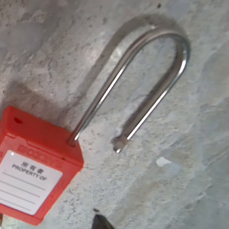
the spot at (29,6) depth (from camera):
0.088 metres
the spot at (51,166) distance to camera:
0.107 metres
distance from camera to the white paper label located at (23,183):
0.108 metres
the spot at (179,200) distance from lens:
0.170 metres
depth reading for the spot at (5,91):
0.104 metres
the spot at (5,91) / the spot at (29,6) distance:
0.038 metres
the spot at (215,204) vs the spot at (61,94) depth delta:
0.064 metres
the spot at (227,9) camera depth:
0.113 metres
